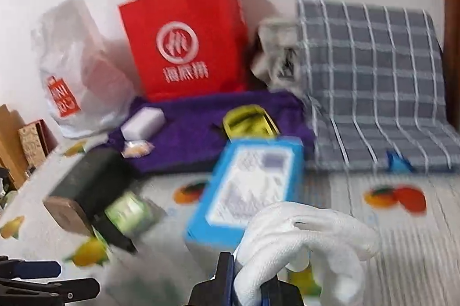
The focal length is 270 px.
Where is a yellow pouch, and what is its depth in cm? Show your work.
Position in the image: (249, 122)
Endpoints: (222, 122), (274, 121)
Size in pixels = sqrt((274 - 222)^2 + (122 - 121)^2) = 52 px
Physical size ≈ 8.3 cm
Distance = focal length * physical size / size in pixels = 270 * 8.3 / 52 = 43.1 cm
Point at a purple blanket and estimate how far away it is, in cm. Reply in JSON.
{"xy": [192, 131], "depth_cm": 48.0}
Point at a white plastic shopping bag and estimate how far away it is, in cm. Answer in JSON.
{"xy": [78, 69], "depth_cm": 43.1}
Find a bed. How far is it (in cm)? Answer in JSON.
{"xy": [438, 254], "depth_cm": 23.0}
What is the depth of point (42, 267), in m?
0.22
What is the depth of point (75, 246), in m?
0.31
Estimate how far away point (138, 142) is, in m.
0.47
